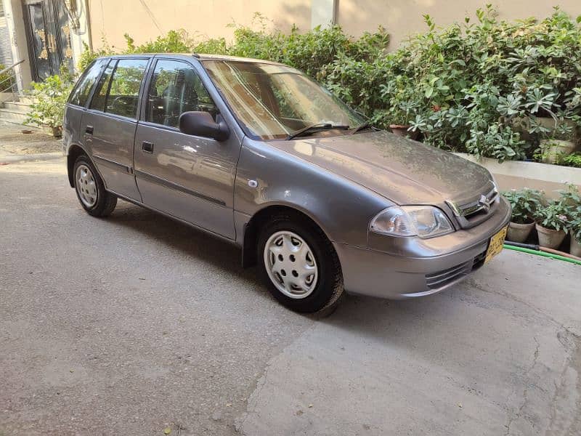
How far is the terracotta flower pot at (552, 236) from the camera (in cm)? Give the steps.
Edges: (535, 228), (566, 235)
Real size ≈ 29.6 cm
Size in the image = sqrt((566 - 535)^2 + (235 - 228)^2) = 32 px
Focal length ≈ 450 px
Depth = focal length * real size / size in the image = 450 * 29.6 / 32 = 416.2 cm
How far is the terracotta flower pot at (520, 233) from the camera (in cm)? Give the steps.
Edges: (508, 228), (533, 228)
Real size ≈ 24.7 cm
Size in the image = 533 - 508 = 25 px
Depth = focal length * real size / size in the image = 450 * 24.7 / 25 = 444.6 cm
